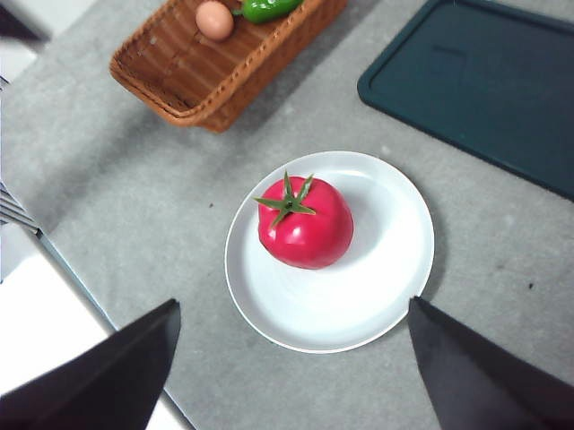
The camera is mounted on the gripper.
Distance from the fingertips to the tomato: 18.9 centimeters.
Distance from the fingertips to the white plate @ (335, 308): 22.4 centimeters.
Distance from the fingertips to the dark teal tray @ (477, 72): 36.0 centimeters.
